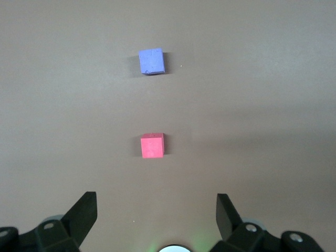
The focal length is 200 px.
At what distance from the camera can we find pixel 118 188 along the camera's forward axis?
0.664 meters

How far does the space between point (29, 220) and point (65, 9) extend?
0.692m

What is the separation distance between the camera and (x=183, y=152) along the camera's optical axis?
63.5 cm

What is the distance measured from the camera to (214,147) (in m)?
0.629

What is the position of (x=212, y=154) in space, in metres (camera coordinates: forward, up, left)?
(0.633, -0.080, -0.133)

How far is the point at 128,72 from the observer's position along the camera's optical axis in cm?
59.5

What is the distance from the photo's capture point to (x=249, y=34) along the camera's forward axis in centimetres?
56.6

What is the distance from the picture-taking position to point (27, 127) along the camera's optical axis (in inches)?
25.01

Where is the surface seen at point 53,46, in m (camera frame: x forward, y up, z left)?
(0.588, 0.239, 0.339)

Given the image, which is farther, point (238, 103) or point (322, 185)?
point (322, 185)

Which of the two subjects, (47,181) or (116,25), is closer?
(116,25)

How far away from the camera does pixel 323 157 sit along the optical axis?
62.4 centimetres

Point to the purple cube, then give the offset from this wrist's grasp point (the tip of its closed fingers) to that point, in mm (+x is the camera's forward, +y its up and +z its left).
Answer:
[151,60], offset (367, 238, 37)

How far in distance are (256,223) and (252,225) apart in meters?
0.669

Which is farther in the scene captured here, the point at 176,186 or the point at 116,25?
the point at 176,186

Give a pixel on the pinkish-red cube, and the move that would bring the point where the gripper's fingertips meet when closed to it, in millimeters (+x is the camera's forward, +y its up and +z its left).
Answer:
[152,146], offset (409, 12, 36)

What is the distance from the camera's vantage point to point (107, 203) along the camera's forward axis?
2.215 feet

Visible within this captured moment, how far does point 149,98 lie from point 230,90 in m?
0.239

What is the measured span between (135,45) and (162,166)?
37.3cm
